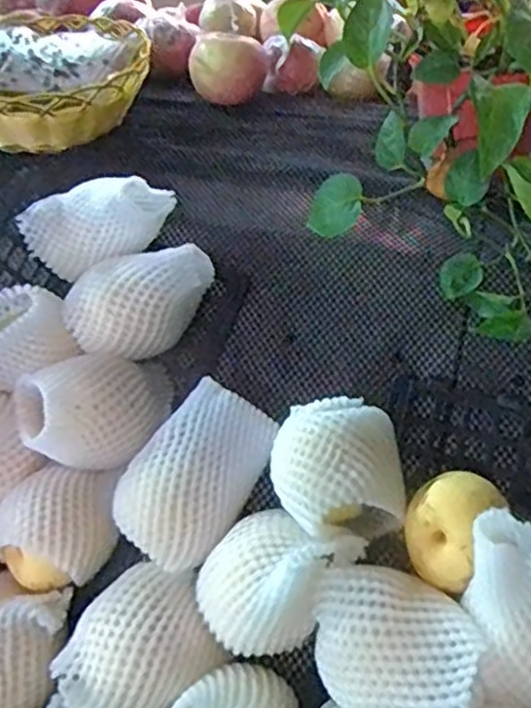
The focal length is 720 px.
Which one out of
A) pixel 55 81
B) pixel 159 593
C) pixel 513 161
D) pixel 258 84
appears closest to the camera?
pixel 513 161

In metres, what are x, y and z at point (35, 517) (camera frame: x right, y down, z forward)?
(-0.171, 0.120, 0.596)

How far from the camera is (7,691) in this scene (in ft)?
1.86

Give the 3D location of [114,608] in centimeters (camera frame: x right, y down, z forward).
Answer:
(-10.5, 18.0, 56.7)

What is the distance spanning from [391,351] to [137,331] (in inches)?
8.65

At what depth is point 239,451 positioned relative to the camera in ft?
1.93

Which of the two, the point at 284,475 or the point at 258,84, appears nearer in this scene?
the point at 284,475

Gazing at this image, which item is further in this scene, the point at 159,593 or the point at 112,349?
the point at 112,349

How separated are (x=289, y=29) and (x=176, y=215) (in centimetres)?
25.0

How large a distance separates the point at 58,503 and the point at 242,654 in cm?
18.0

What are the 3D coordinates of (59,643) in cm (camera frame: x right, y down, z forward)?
(-14.6, 20.7, 58.4)

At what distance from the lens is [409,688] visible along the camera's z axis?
464 millimetres

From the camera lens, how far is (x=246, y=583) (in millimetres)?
516

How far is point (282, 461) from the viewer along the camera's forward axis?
55.4 cm

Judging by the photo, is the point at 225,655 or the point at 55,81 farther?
the point at 55,81

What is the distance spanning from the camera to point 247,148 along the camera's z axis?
2.720 feet

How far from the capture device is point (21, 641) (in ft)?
1.87

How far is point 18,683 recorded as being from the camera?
57.1 centimetres

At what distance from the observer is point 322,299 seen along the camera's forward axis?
2.223ft

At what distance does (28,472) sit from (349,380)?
27.1 centimetres

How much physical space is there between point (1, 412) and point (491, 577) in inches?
15.77

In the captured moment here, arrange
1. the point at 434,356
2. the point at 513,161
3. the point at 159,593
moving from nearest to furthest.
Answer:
the point at 513,161 → the point at 159,593 → the point at 434,356

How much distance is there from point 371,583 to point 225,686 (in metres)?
0.12
